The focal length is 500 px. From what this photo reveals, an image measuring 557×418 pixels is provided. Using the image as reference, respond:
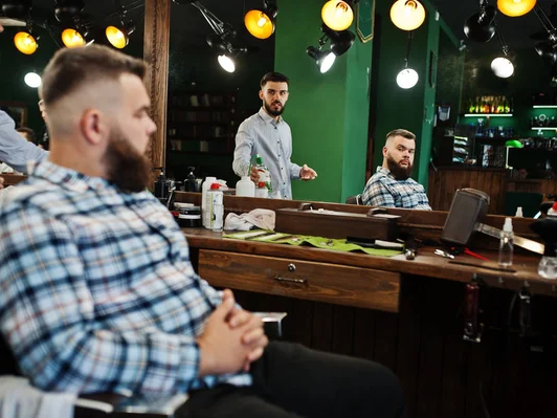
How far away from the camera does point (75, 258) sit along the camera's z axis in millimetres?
1016

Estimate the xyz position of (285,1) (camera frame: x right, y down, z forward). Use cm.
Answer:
(4, -136, 331)

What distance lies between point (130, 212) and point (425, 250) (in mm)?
1352

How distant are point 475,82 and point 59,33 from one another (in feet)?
10.0

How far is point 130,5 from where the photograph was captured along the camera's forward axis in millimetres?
3437

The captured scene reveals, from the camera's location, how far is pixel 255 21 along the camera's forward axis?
3.32m

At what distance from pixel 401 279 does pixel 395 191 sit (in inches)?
34.5

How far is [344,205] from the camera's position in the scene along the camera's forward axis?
8.91 ft

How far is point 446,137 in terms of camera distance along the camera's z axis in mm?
2962

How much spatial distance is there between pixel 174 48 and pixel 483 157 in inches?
80.5

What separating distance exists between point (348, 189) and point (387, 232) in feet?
2.00

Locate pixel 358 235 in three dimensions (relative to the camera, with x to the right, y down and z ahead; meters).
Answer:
(0.37, 0.12, 2.33)

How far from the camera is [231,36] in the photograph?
3425 millimetres

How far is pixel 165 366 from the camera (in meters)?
1.03

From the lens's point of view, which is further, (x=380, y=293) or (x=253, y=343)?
(x=380, y=293)

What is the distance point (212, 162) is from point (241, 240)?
43.4 inches

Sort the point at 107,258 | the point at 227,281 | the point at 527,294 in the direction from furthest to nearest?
the point at 227,281 → the point at 527,294 → the point at 107,258

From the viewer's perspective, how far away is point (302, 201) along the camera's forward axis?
9.25 feet

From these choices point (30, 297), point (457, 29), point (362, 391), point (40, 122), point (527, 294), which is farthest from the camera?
point (40, 122)

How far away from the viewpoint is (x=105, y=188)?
121cm

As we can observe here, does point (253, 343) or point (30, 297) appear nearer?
point (30, 297)

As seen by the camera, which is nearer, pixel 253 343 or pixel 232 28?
pixel 253 343

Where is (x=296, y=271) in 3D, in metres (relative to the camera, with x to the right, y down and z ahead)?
(0.07, 0.25, 2.02)
